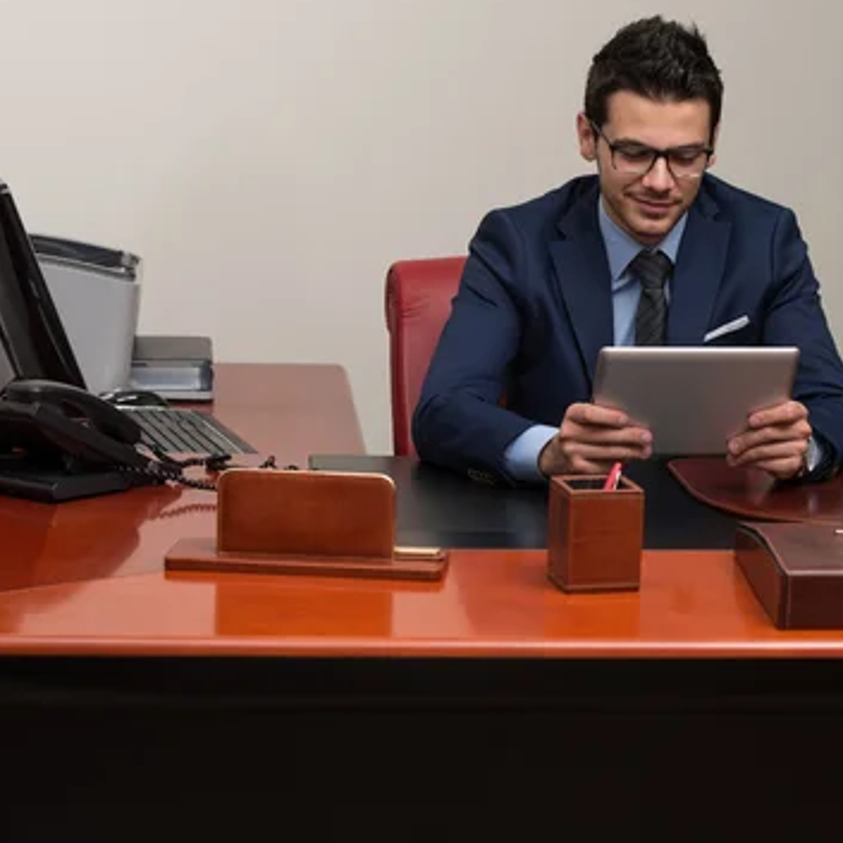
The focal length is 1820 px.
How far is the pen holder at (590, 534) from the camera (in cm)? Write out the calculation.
Endpoints: (590, 476), (590, 592)
Real size ≈ 11.7 cm
Size in the image = 592 - 476 = 116 px
Depth = focal length * real size / size in the image = 1820 * 11.7 / 116 = 183.6 cm
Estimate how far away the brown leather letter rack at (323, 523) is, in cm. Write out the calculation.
Endpoints: (171, 548), (448, 559)
Real size ≈ 28.8 cm
Size in the image = sqrt((448 - 171)^2 + (559 - 548)^2) = 277 px
Depth = focal length * real size / size in the image = 1820 * 28.8 / 277 = 189.2 cm
